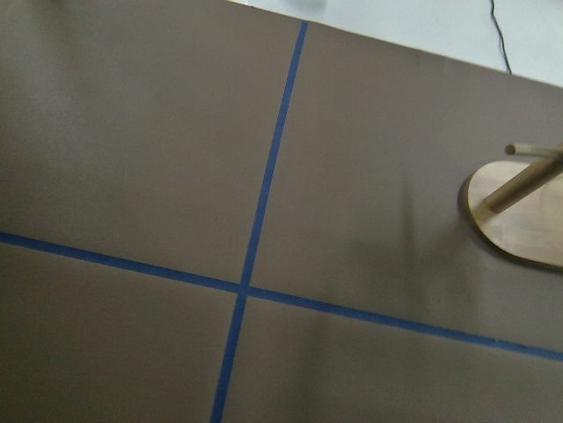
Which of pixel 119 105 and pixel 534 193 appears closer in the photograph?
pixel 119 105

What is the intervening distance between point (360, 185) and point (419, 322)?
0.162 meters

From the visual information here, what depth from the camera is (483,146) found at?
526 millimetres

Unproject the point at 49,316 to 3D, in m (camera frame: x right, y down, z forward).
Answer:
(-0.208, 0.092, 0.366)

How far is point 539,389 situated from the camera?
40.5 centimetres

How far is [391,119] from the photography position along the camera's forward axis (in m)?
0.521

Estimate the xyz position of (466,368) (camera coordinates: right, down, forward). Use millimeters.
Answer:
(182, 153, 403)

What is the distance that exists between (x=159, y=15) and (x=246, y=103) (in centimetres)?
17.6

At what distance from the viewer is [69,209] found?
409mm

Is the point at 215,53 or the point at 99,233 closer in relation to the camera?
the point at 99,233

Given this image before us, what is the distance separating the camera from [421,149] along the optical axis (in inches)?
20.02

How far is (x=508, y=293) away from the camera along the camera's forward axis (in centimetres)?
44.5

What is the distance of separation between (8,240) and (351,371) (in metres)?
0.348

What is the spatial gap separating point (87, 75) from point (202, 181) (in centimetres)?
19.4

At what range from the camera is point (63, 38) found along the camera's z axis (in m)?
0.495

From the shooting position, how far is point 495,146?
0.530m

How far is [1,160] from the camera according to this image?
41.8cm

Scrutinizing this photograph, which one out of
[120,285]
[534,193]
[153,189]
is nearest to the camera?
[120,285]

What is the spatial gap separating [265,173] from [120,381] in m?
0.249

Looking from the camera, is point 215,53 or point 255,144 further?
point 215,53

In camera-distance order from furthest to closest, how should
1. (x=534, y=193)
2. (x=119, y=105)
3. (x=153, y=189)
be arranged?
(x=534, y=193), (x=119, y=105), (x=153, y=189)

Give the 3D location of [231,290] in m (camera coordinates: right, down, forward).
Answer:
(-0.049, 0.075, 0.401)

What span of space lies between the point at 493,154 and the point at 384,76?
0.173 metres
